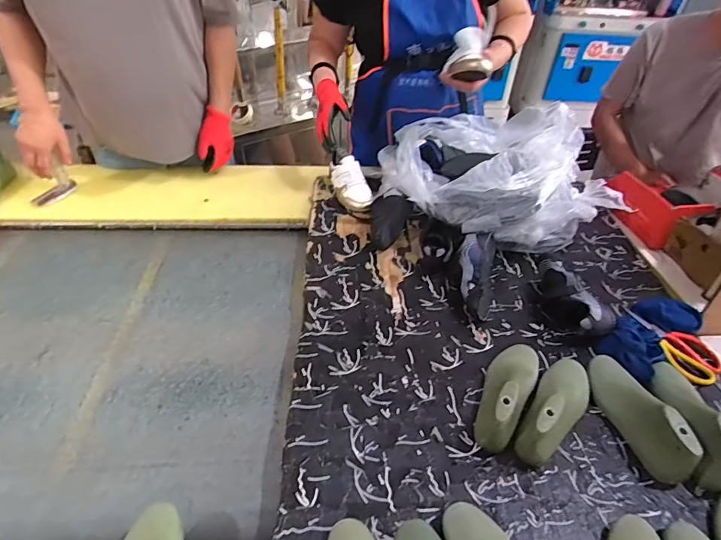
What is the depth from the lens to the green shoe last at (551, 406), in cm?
69.6
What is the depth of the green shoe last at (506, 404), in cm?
72.3
